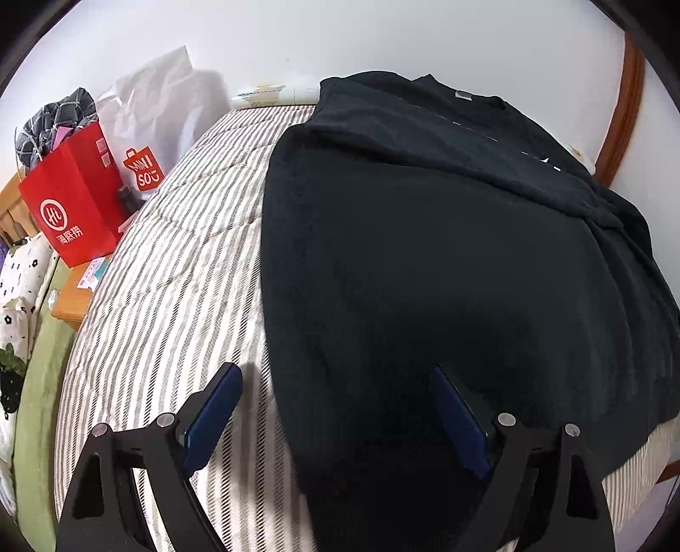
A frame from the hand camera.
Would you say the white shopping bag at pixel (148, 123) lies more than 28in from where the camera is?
No
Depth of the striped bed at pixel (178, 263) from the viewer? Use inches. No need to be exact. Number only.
6
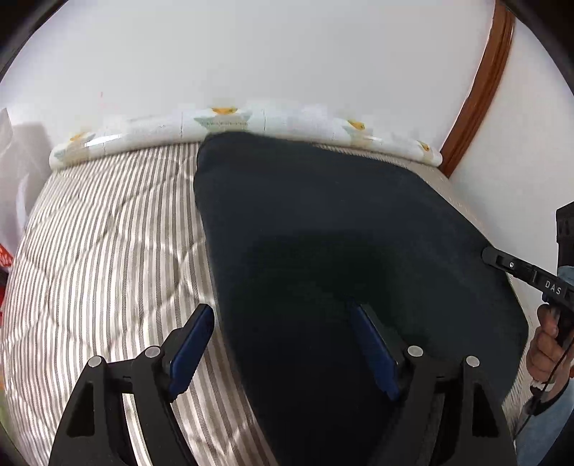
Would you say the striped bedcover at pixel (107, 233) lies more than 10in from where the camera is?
No
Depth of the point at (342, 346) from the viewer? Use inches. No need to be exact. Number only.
4
